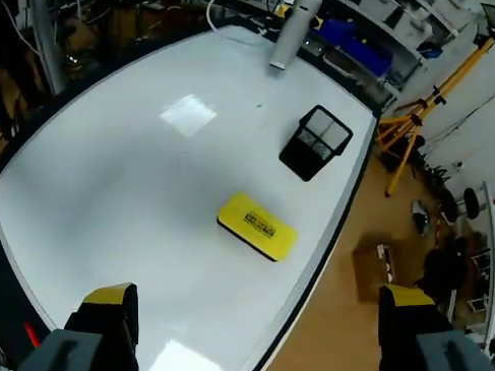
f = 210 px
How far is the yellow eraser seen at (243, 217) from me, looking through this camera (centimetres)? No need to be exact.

Estimated at 29 cm.

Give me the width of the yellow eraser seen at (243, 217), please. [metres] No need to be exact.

roughly 0.05 m

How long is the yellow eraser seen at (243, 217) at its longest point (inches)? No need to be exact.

About 4 in, I think.

